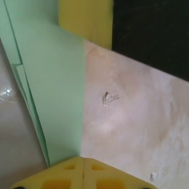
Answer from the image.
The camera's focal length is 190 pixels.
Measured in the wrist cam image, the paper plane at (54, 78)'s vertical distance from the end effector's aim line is 43 mm up.
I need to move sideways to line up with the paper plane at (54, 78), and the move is 14 mm left.
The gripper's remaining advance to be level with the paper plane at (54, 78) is 12 mm.
